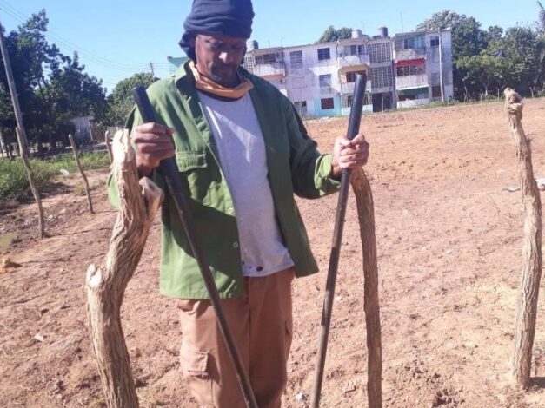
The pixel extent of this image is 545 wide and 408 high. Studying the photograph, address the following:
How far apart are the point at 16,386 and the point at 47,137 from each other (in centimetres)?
2802

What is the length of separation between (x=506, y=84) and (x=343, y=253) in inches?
1399

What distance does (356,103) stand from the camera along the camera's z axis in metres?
1.87

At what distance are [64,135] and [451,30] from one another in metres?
30.5

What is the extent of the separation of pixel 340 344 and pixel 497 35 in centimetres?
5017

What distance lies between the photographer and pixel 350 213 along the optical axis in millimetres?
8125

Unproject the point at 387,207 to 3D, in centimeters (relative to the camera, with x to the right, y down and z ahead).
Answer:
(179, 5, 818)

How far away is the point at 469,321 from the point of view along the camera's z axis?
12.4ft

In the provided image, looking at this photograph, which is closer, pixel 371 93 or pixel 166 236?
pixel 166 236

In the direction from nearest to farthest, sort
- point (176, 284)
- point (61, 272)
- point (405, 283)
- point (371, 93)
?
point (176, 284)
point (405, 283)
point (61, 272)
point (371, 93)

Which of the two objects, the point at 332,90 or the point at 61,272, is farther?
the point at 332,90

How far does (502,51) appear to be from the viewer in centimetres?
3791

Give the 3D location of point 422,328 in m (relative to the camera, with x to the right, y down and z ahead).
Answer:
(1.08, 0.90, 3.79)

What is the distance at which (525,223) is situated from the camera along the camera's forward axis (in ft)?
9.81

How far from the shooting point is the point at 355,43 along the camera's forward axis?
39877 mm

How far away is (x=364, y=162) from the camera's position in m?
1.89

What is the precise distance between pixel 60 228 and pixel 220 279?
30.4 ft

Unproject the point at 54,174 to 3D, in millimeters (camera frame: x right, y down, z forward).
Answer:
(-7009, -936, 17071)

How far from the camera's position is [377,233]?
6.72m

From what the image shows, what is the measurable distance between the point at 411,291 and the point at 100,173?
50.2ft

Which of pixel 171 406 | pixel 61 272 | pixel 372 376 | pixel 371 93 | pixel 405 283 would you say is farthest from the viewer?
pixel 371 93

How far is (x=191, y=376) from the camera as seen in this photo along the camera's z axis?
2.06 meters

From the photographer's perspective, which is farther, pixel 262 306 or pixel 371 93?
pixel 371 93
